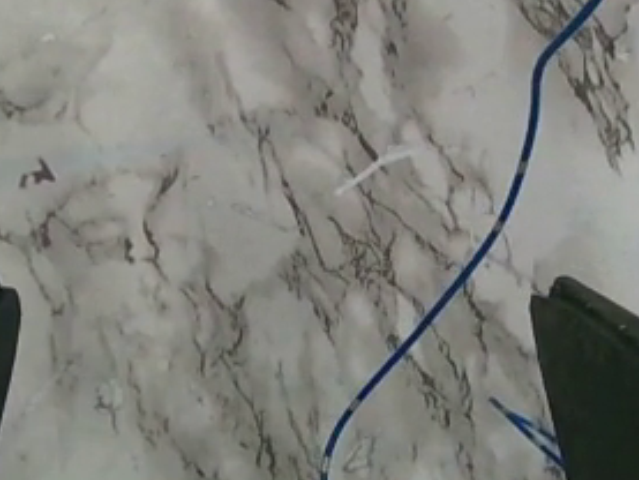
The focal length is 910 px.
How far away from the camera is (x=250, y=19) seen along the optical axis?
0.856 ft

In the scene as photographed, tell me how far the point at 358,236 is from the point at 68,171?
0.083 m

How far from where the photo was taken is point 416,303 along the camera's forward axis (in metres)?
0.259

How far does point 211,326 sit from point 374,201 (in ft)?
0.192

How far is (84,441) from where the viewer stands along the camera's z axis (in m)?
0.236

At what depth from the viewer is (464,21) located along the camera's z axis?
275mm

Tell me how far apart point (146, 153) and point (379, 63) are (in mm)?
74

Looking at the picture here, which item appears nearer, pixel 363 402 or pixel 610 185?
pixel 363 402

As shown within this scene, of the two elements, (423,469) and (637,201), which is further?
(637,201)

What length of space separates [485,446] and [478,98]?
0.101 meters

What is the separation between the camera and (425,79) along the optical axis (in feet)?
0.883

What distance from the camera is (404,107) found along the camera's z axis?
267 mm

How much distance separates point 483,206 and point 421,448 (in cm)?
7.2

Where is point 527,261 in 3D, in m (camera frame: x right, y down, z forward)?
(0.061, 0.006, 0.268)

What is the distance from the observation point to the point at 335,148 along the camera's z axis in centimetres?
26.1

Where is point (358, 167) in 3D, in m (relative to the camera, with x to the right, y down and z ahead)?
(0.011, -0.021, 0.261)

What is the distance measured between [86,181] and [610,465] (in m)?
0.171

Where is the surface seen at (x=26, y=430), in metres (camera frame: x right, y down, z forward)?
(-0.075, 0.049, 0.234)

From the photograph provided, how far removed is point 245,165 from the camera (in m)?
0.255

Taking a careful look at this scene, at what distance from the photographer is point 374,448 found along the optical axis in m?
0.251
